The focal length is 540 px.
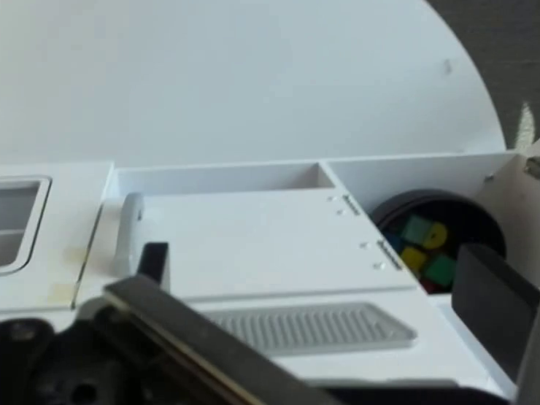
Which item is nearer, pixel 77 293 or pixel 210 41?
pixel 77 293

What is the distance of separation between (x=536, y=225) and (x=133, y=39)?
20.75 inches

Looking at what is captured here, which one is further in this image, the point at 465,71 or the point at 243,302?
the point at 465,71

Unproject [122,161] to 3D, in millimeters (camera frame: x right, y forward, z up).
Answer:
(-193, 685, 54)

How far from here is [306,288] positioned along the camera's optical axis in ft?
1.23

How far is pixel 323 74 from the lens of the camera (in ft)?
2.26

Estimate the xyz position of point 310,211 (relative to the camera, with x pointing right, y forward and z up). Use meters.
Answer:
(0.036, 0.492, -0.008)

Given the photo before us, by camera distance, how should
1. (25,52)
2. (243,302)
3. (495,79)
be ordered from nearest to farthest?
(243,302)
(25,52)
(495,79)

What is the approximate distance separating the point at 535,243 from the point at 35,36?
0.64m

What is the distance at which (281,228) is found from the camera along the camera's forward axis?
18.10 inches

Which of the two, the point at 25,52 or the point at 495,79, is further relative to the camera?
the point at 495,79

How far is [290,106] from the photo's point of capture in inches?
27.45

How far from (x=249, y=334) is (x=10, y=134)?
48.5cm

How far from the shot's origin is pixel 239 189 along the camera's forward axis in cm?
64.9

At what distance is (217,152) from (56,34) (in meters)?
0.25

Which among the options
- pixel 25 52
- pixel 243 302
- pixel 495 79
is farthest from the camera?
pixel 495 79

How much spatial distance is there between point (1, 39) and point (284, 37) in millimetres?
342

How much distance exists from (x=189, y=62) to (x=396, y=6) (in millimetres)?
264

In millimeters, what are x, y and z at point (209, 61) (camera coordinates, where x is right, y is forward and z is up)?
(-75, 657, 175)

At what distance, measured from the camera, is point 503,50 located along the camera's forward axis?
1.59 m

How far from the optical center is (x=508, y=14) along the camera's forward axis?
5.073 ft

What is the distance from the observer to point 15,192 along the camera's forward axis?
561 millimetres

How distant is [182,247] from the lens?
0.43m
